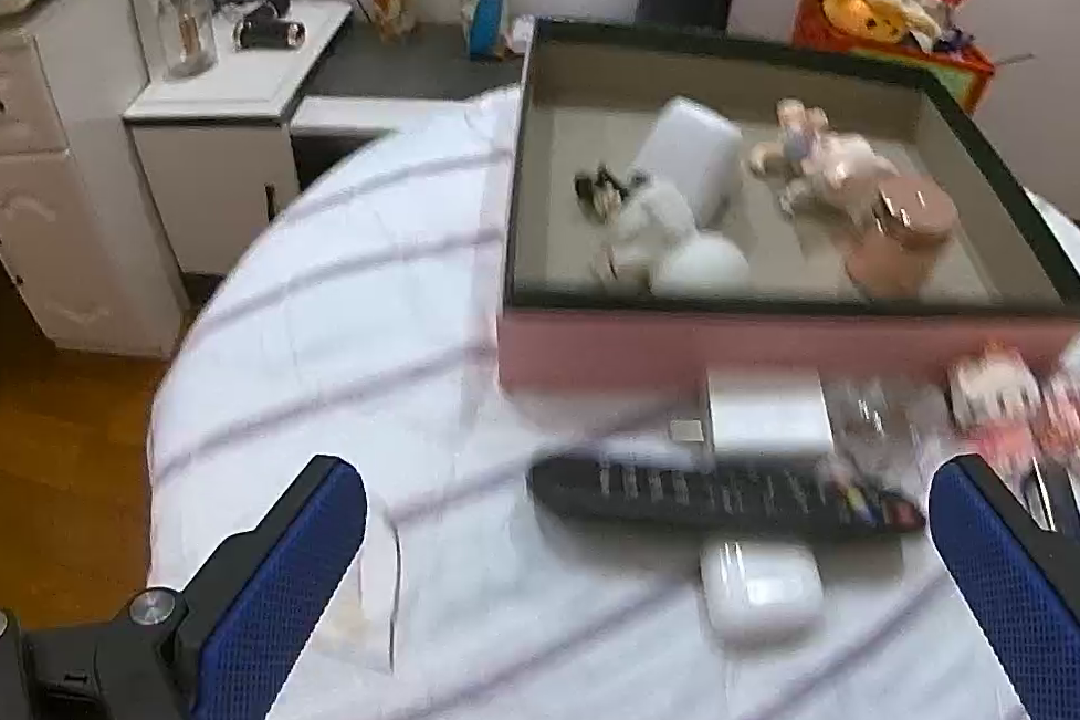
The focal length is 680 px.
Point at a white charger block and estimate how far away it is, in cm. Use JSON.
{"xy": [691, 147], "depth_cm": 33.3}
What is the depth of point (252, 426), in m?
0.233
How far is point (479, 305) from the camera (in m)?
0.301
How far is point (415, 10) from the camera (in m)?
1.085
